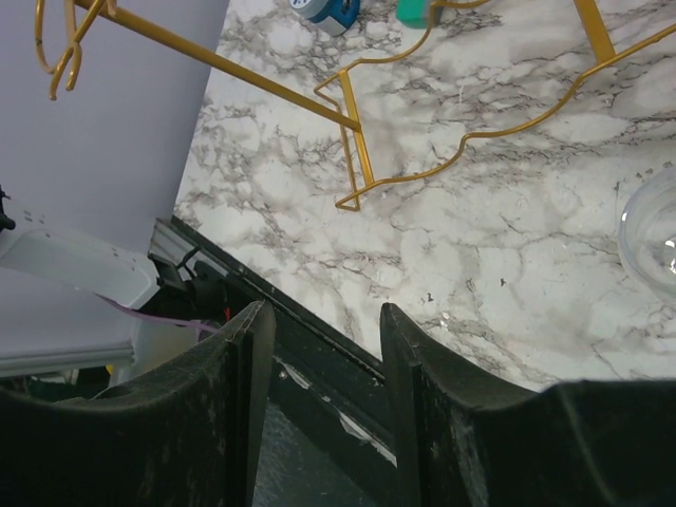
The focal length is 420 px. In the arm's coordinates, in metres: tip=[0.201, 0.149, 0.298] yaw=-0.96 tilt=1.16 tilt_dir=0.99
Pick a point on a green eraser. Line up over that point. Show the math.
Green eraser: at (412, 18)
Spot straight below the gripper: (547, 314)
Gap right in the picture ≈ -0.103 m
Gap up in the picture ≈ 0.327 m
Picture right, in the arm's axes = (cos(yaw), sin(yaw)) = (cos(-0.96), sin(-0.96)) = (0.574, -0.819)
Picture up, in the arm's axes = (-sin(yaw), cos(yaw)) = (0.819, 0.574)
Move = gap right × picture right + gap up × picture up = -0.103 × (0.574, -0.819) + 0.327 × (0.819, 0.574) = (0.209, 0.272) m
Target = tip + move = (0.201, 0.149) + (0.209, 0.272) = (0.410, 0.421) m
Distance to move = √(0.209² + 0.272²) = 0.343 m
Lined up before the move (within 0.02 m)? 0.343 ≥ 0.02, so no
